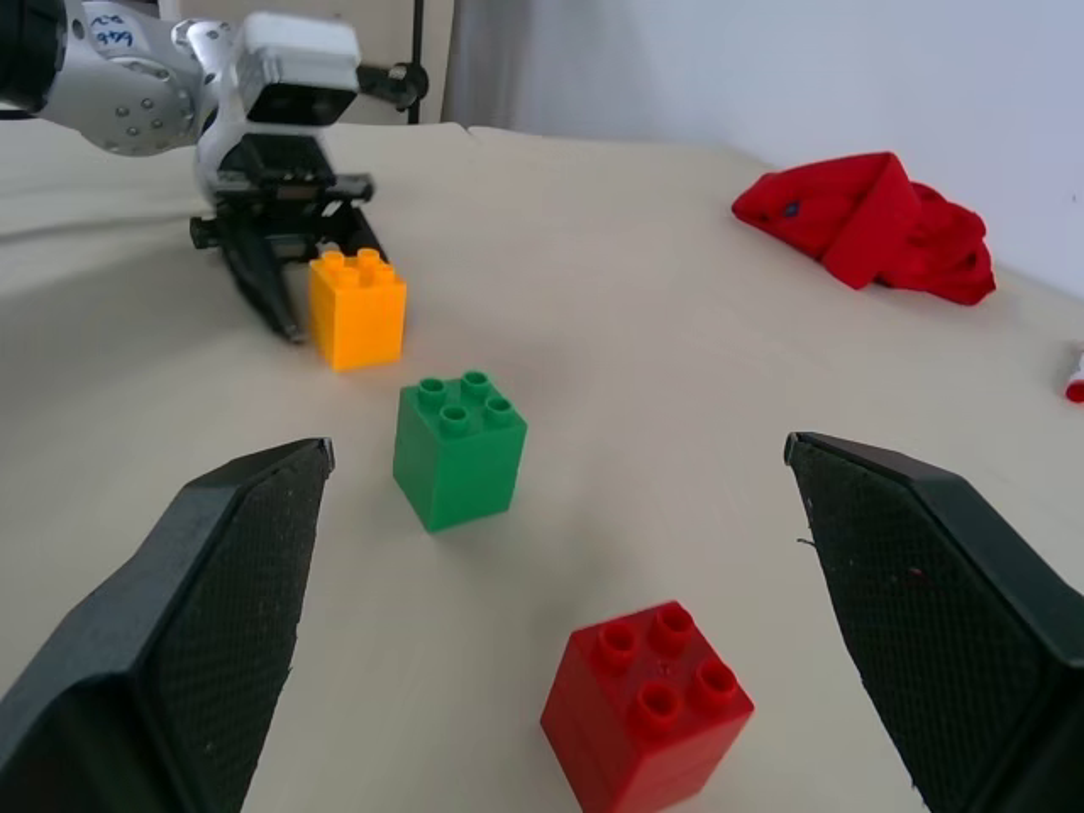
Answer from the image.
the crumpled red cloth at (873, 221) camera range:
510 mm
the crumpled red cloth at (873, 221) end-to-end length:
192 mm
